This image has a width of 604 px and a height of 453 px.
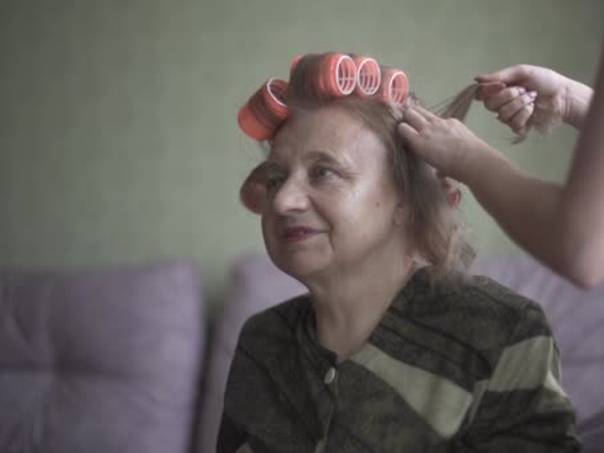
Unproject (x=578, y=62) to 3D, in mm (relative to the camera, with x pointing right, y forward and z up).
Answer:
(1090, 2897, 646)

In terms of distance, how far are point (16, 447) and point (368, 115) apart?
195 cm

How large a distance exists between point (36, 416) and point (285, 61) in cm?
157

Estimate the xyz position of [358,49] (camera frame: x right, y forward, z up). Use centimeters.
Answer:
(22, 290, 69)

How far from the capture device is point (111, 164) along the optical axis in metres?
2.94

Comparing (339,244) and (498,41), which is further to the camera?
(498,41)

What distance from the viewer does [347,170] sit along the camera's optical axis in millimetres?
1158

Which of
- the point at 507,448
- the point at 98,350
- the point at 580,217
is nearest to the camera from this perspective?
the point at 580,217

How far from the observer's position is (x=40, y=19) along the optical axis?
2.91m

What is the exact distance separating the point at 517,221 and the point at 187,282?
2127mm

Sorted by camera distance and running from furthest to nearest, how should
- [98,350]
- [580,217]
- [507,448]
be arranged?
[98,350] → [507,448] → [580,217]

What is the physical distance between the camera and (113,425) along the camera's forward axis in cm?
253

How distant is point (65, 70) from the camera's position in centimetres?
292

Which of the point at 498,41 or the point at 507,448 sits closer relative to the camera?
the point at 507,448

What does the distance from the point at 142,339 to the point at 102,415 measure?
0.28 meters

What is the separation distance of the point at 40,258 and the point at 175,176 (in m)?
0.63

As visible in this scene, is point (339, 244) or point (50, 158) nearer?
point (339, 244)

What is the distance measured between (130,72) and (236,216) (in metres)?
0.69

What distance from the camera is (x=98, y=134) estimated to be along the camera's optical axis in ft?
9.64

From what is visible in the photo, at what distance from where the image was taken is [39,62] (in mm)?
2927

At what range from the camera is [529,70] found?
1.11 m

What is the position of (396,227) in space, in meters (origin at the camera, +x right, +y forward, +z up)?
(0.16, 1.24, 0.00)

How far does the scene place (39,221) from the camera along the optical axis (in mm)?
2979
